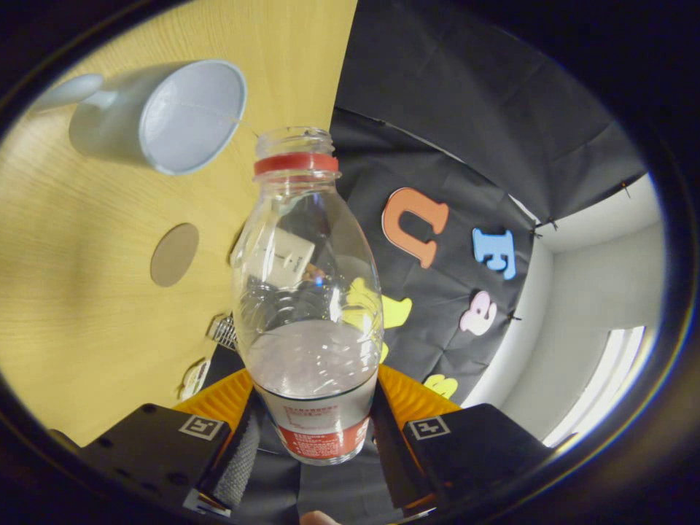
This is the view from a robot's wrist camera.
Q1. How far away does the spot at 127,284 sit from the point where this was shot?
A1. ~19.1cm

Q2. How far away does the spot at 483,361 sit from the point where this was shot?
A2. ~113.2cm

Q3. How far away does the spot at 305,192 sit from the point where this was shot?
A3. ~8.5cm

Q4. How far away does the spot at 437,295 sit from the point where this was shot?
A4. ~100.6cm

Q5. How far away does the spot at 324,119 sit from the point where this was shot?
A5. ~63.6cm

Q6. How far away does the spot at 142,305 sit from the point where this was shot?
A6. ~23.4cm

